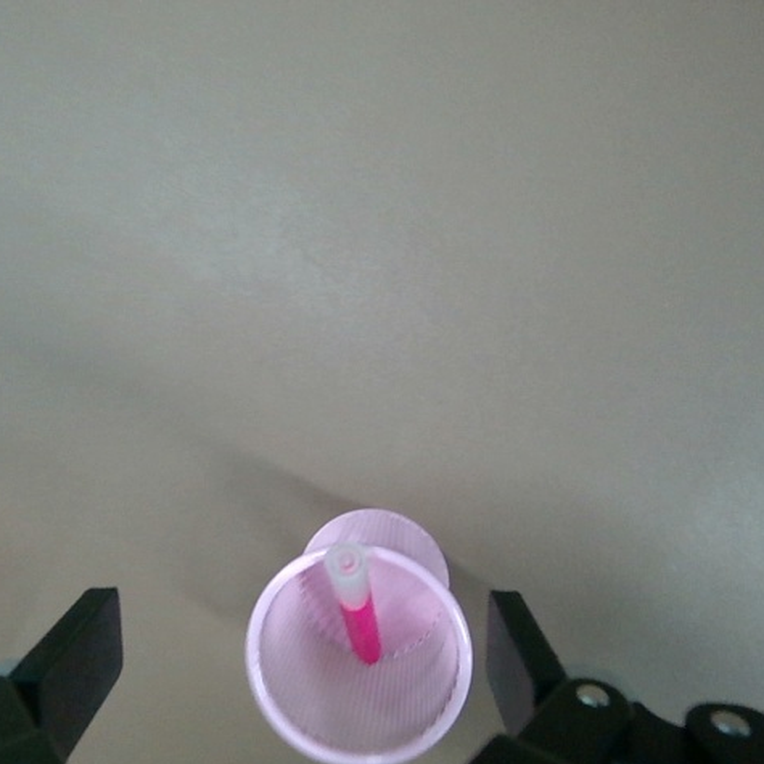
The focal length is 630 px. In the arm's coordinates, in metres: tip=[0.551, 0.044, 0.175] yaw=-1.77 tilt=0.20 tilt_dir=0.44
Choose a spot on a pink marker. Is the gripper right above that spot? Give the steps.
Pink marker: pixel (345, 562)
Spot straight below the gripper: (339, 572)
Gap right in the image ≈ 0.001 m
Gap up in the image ≈ 0.003 m
Image right, in the arm's axes = (cos(yaw), sin(yaw)) = (cos(-1.77), sin(-1.77)) = (-0.198, -0.980)
Image up, in the arm's axes = (-sin(yaw), cos(yaw)) = (0.980, -0.198)
Move = gap right × image right + gap up × image up = 0.001 × (-0.198, -0.980) + 0.003 × (0.980, -0.198) = (0.003, -0.002) m
New position = tip + move = (0.551, 0.044) + (0.003, -0.002) = (0.554, 0.042) m
Distance to move = √(0.003² + (-0.002)²) = 0.004 m
Lined up (within 0.02 m)? 0.004 < 0.02, so yes
